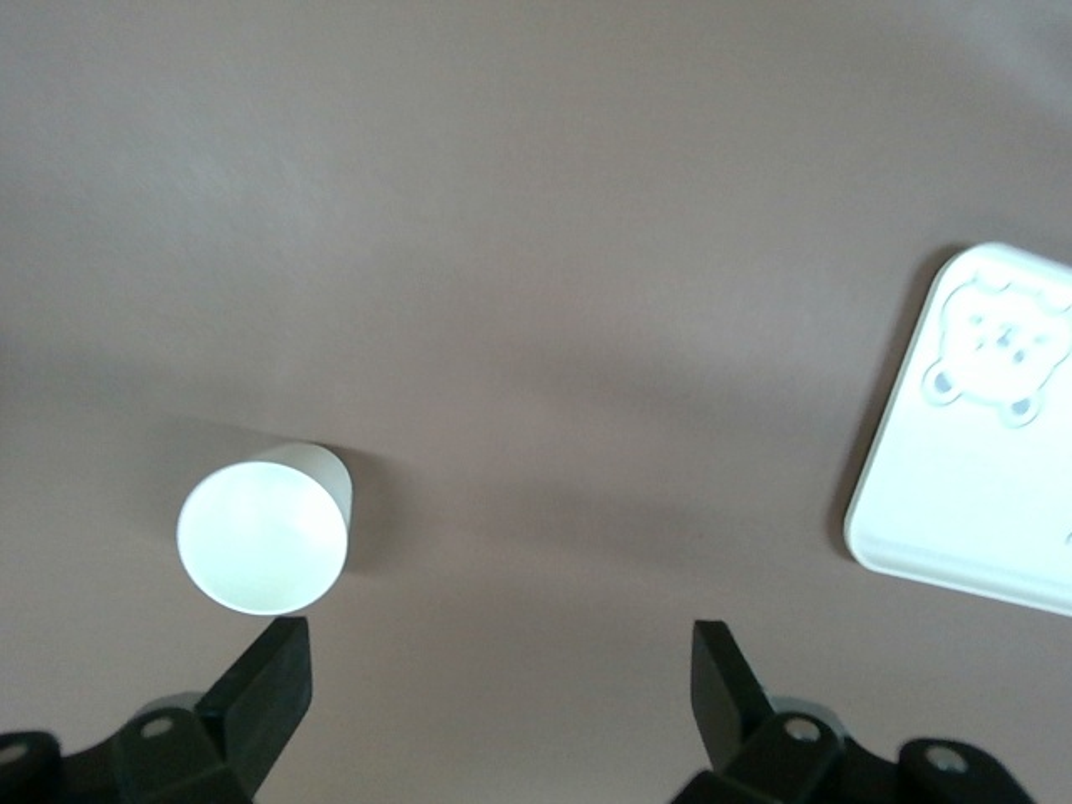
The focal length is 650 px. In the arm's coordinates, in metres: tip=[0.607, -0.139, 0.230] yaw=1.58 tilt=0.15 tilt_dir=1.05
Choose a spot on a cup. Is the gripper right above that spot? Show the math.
Cup: pixel (265, 523)
Spot straight below the gripper: (473, 450)
Gap right in the picture: about -0.100 m
Gap up in the picture: about -0.012 m
Picture right, in the arm's axes = (cos(yaw), sin(yaw)) = (cos(1.58), sin(1.58)) = (-0.009, 1.000)
Picture up, in the arm's axes = (-sin(yaw), cos(yaw)) = (-1.000, -0.009)
Move = gap right * picture right + gap up * picture up = -0.100 * (-0.009, 1.000) + (-0.012) * (-1.000, -0.009) = (0.013, -0.100) m
New position = tip + move = (0.607, -0.139) + (0.013, -0.100) = (0.620, -0.239) m
Distance to move = sqrt(0.013^2 + (-0.100)^2) = 0.101 m
Lined up (within 0.02 m)? 0.101 >= 0.02, so no
